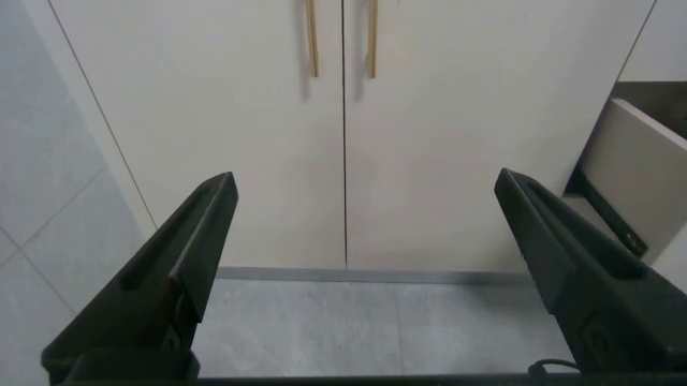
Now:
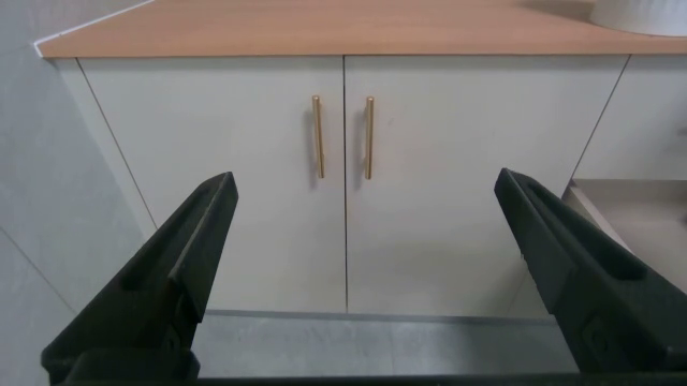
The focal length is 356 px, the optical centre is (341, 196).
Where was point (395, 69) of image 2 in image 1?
out of view
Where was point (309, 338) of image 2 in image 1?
[304, 301]
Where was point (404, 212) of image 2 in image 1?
[413, 132]
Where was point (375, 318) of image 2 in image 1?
[377, 281]
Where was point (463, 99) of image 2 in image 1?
out of view
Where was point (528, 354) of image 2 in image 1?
[549, 318]
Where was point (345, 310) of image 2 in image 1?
[344, 266]
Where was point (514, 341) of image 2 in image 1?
[533, 304]
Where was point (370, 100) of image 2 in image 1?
out of view
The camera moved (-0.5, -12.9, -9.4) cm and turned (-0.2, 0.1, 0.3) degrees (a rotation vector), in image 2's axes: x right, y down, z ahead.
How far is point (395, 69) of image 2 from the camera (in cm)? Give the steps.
Same point in image 1: out of view, so can't triangulate
Depth ~ 46.7 cm
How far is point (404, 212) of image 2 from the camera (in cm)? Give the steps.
Same point in image 1: (413, 132)
Lens distortion: small
With the camera's turn undone = (413, 132) rotated by (0.2, -0.1, -0.3) degrees = (412, 130)
Disparity in y = 130 - 212 = -82 px
Pixels from centre = 130 - 196 = -66 px
Depth = (focal length * move down - pixels from centre * move ahead) / disparity = (356 * (-12.9) - (-66) * (-9.4)) / (-82) = (-4592.4 - 620.4) / (-82) = -5212.8 / (-82) = 63.6 cm
